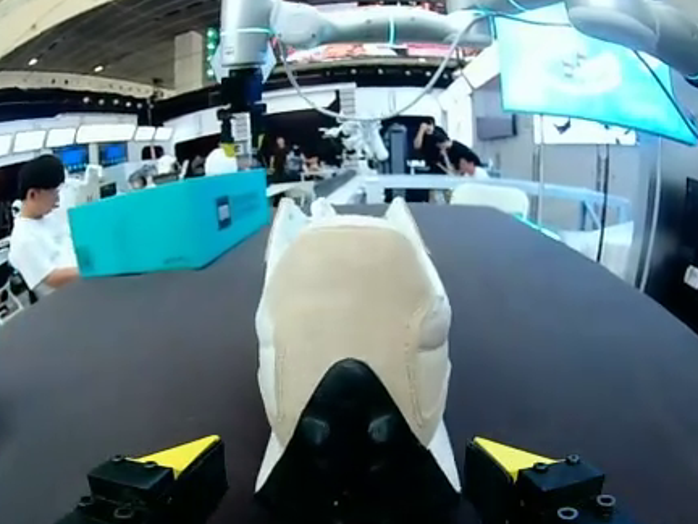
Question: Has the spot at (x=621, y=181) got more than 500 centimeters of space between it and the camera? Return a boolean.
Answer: false

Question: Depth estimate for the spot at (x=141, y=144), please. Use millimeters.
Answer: 6336

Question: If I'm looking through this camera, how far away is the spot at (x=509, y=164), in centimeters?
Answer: 521.3

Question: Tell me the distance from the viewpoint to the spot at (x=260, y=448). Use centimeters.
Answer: 16.1

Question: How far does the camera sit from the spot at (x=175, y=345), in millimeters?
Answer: 273

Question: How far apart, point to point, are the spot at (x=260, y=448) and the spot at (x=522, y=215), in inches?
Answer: 71.2

